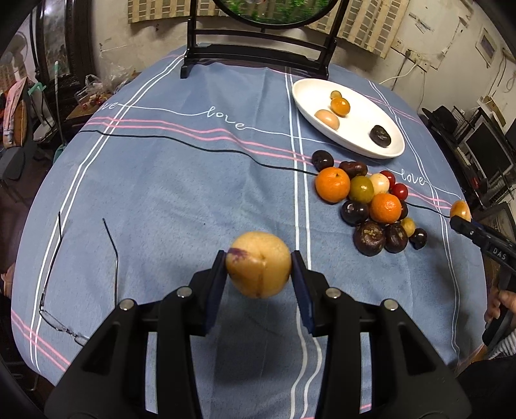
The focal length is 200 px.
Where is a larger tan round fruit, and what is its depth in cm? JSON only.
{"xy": [258, 262], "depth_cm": 10.2}
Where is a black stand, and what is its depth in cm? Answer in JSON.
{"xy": [215, 51], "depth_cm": 37.9}
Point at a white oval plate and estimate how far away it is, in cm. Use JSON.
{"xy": [310, 93], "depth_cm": 36.3}
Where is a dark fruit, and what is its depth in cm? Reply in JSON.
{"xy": [368, 236], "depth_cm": 20.1}
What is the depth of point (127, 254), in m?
0.163
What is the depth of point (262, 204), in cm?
21.9
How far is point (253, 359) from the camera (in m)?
0.129
